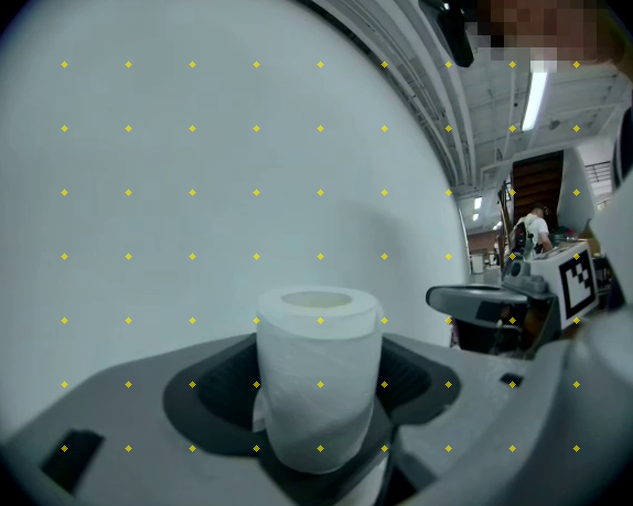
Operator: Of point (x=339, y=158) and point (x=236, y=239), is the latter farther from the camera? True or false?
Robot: False.
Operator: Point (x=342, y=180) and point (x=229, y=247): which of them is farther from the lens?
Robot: Point (x=342, y=180).
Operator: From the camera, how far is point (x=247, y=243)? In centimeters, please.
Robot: 13.1 centimeters.
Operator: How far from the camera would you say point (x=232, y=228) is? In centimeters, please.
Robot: 12.4 centimeters.
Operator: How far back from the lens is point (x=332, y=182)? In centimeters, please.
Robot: 21.1 centimeters.
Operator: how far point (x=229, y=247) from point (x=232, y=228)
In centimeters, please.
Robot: 1.5 centimeters.
